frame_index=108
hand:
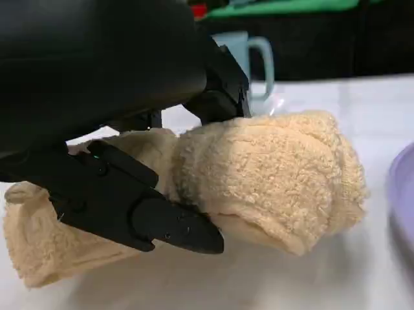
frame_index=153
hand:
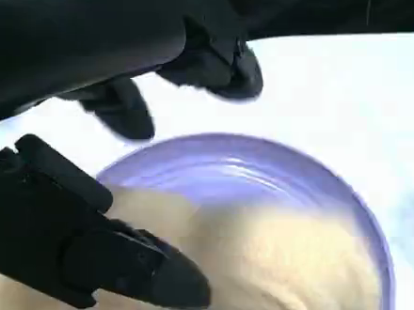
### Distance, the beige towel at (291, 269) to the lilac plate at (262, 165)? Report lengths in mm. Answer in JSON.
{"result_mm": 139}

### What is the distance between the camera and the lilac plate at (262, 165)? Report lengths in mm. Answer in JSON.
{"result_mm": 299}

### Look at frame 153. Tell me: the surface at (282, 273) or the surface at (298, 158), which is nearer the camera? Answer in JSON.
{"result": "surface at (282, 273)"}

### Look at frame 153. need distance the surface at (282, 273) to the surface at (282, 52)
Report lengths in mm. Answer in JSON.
{"result_mm": 353}

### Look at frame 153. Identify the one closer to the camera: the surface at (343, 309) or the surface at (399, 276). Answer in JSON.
{"result": "surface at (343, 309)"}

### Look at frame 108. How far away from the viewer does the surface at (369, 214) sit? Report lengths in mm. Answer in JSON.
{"result_mm": 162}

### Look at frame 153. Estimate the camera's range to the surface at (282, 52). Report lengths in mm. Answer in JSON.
{"result_mm": 463}

